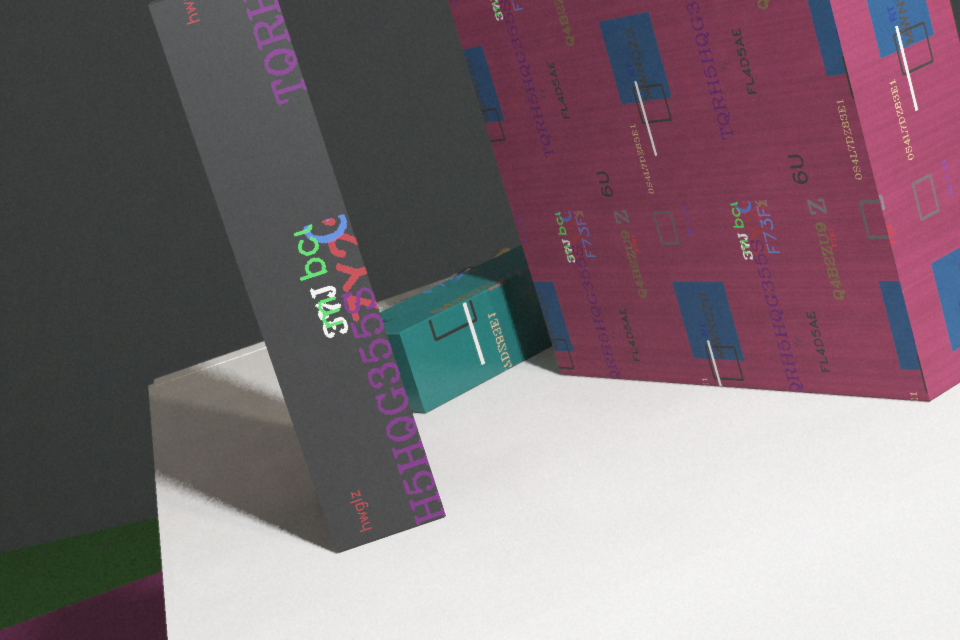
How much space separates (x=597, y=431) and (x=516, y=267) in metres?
0.15

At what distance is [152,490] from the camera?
4.16 meters

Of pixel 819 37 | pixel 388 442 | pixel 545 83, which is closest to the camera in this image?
pixel 819 37

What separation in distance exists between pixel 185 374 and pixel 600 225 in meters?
0.36

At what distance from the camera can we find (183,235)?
12.936ft

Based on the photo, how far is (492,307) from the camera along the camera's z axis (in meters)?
0.72

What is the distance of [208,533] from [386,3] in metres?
3.16

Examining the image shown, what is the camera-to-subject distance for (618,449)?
57.9 centimetres

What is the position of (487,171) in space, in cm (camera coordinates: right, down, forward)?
(1.7, -33.7, 375.5)

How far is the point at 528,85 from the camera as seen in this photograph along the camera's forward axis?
632 millimetres

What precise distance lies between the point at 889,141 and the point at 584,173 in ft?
0.46

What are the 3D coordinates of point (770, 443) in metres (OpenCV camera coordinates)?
(0.095, 0.040, 0.540)

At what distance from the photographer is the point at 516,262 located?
75.1 cm

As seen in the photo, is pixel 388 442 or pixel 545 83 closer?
pixel 388 442

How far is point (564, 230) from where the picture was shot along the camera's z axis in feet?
2.13

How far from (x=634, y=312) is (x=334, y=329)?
13.9 centimetres

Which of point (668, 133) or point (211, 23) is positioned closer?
point (211, 23)

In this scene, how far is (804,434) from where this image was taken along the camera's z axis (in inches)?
21.19

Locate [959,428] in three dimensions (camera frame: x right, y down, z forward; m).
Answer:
(0.146, 0.033, 0.503)

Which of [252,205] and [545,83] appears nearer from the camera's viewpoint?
[252,205]

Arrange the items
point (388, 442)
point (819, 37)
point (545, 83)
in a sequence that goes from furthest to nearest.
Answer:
point (545, 83)
point (388, 442)
point (819, 37)

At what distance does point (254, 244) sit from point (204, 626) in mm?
125

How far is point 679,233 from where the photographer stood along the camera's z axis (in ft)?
1.96
